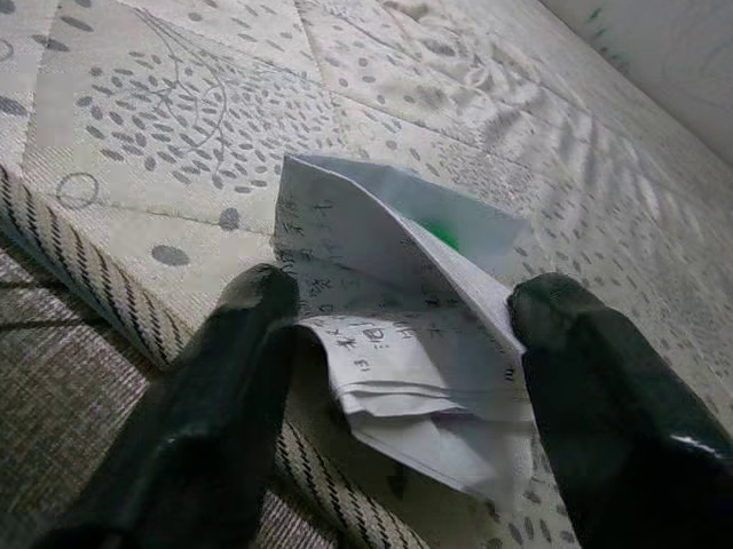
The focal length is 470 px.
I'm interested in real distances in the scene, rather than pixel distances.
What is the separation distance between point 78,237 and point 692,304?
339 millimetres

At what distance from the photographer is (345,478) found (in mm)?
95

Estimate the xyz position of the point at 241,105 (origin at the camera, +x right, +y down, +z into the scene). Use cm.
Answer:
(-4.4, -6.0, 16.8)

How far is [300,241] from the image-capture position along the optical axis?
0.13m

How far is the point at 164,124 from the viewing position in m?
0.14

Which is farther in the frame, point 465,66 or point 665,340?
point 465,66

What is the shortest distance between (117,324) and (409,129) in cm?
17.7

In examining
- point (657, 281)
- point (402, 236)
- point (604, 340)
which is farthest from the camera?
point (657, 281)

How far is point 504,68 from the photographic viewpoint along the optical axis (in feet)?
1.43

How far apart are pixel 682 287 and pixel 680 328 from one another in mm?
61

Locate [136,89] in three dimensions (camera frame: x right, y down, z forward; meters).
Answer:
(-0.070, -0.056, 0.144)

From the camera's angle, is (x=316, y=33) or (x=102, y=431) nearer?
(x=102, y=431)

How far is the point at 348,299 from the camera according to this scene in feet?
0.41

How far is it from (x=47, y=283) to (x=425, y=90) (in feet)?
0.79

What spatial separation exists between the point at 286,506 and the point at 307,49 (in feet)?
0.69

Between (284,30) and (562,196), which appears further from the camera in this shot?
(562,196)

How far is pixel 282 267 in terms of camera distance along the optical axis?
0.422 ft

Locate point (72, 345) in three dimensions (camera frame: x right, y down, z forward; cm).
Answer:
(-5.8, 1.5, 9.4)

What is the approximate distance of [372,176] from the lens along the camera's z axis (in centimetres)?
12.7

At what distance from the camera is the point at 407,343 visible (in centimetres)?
10.5

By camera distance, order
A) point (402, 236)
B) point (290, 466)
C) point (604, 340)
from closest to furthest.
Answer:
point (604, 340) < point (290, 466) < point (402, 236)

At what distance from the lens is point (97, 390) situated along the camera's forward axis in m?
0.09

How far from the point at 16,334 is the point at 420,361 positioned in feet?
0.27
